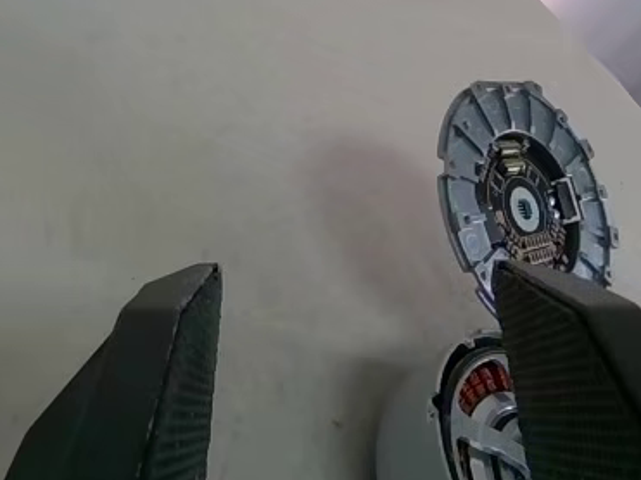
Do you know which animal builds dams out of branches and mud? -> The beaver
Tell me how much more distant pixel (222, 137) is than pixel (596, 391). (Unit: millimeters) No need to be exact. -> approximately 164 mm
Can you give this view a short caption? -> An opened motor and its round, finned cover lie on a pale surface near a gripper.
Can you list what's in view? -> Two dark gripper fingers, a round finned part, an opened motor, a pale surface
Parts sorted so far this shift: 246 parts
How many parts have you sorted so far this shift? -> I have sorted 246 parts so far this shift.
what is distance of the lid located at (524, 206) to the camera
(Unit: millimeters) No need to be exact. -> approximately 247 mm
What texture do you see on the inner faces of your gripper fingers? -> The inner faces are covered in fine parallel ridges.
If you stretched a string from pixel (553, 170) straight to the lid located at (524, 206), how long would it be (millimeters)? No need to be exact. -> approximately 25 mm
